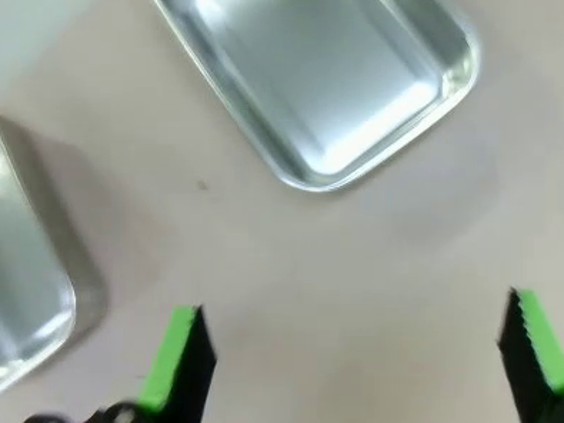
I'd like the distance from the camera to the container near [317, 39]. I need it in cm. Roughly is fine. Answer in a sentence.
It's roughly 31 cm from the lens.
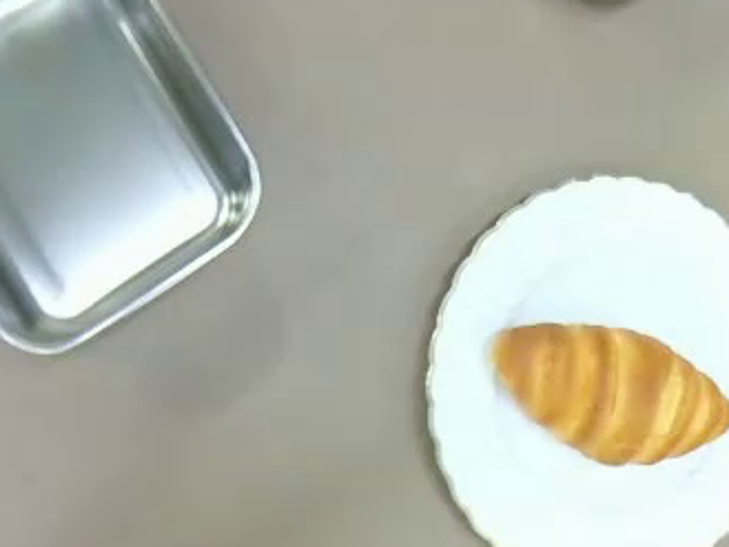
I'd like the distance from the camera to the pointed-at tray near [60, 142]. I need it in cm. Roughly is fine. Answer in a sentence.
It's roughly 36 cm from the lens.
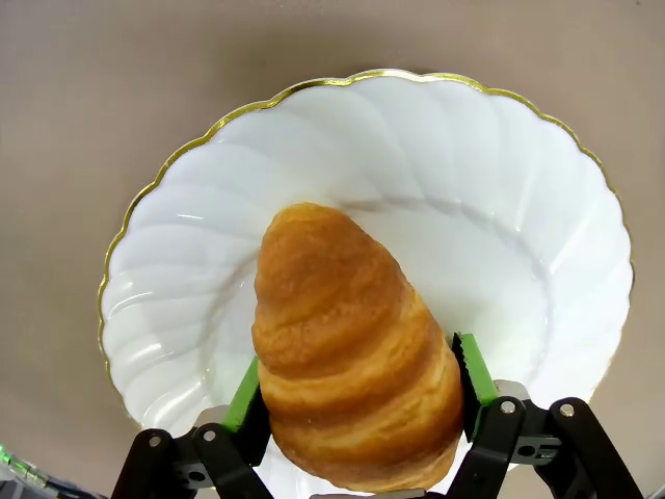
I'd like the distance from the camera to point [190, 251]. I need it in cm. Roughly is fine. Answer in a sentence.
It's roughly 11 cm from the lens.
